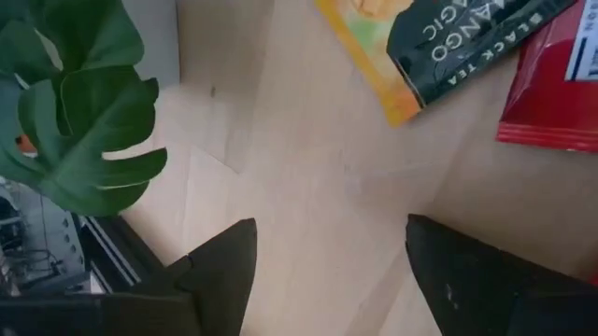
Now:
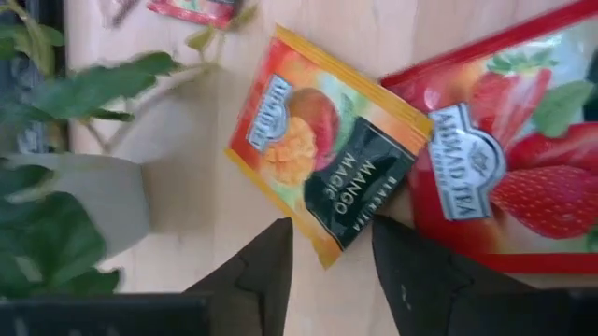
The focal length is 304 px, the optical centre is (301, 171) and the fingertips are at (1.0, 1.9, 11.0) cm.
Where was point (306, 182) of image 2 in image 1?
[401, 15]
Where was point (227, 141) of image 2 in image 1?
out of view
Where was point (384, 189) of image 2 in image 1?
[517, 31]
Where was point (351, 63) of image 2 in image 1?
out of view
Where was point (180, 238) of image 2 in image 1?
[213, 95]
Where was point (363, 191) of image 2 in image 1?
[479, 33]
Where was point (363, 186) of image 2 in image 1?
[483, 25]
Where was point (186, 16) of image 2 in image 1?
out of view
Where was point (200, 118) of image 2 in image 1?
out of view
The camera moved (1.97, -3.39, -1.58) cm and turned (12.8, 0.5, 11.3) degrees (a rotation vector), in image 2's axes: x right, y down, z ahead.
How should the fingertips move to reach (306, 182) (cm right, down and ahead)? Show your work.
Same point in image 1: (401, 15)
Lens distortion: small
Corrected for the turn = (401, 15) rotated by (-12.8, -0.5, -11.3) degrees = (366, 79)
Disparity in y = 79 - 182 = -103 px
Pixels from centre = 79 - 171 = -92 px
Depth = (focal length * move down - pixels from centre * move ahead) / disparity = (304 * (-3.39) - (-92) * (-1.58)) / (-103) = (-1030.56 - 145.36) / (-103) = -1175.92 / (-103) = 11.4 cm
Right of the camera = (x - centre x) * depth / focal length = (306 - 301) * 11.4 / 304 = 0.2 cm
Down from the camera = (y - centre y) * depth / focal length = (182 - 171) * 11.4 / 304 = 0.4 cm
Offset = (right, down, depth) - fingertips = (0.2, 0.4, 11.4) - (1.0, 1.9, 11.0) = (-0.8, -1.5, 0.4) cm
Between the fingers? maybe
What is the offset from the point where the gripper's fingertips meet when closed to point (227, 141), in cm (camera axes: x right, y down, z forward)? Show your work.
Same point in image 1: out of view, so can't triangulate
Depth: about 14.4 cm
Right of the camera = (x - centre x) * depth / focal length = (227 - 301) * 14.4 / 304 = -3.5 cm
Down from the camera = (y - centre y) * depth / focal length = (141 - 171) * 14.4 / 304 = -1.4 cm
Offset = (right, down, depth) - fingertips = (-3.5, -1.4, 14.4) - (1.0, 1.9, 11.0) = (-4.5, -3.3, 3.4) cm
Between the fingers? no
